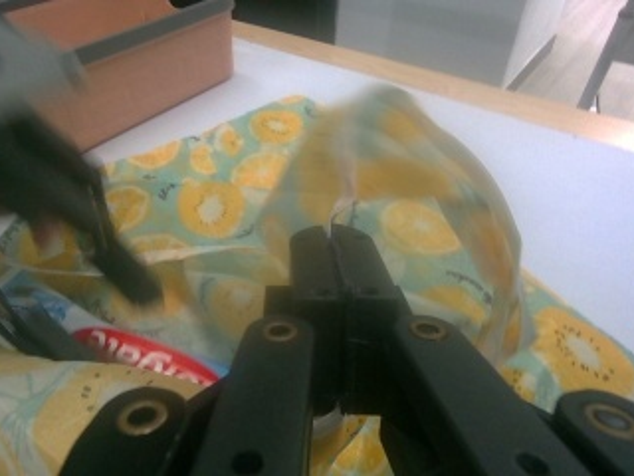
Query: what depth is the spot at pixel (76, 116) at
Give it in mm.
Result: 343 mm
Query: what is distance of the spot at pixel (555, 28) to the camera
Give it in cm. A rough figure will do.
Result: 207 cm
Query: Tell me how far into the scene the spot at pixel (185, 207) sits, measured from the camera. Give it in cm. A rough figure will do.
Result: 30 cm
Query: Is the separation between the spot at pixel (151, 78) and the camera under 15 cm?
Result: no
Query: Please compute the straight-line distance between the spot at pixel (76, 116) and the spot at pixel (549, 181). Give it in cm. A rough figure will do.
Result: 38 cm
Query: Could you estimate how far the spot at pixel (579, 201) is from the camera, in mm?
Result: 323 mm
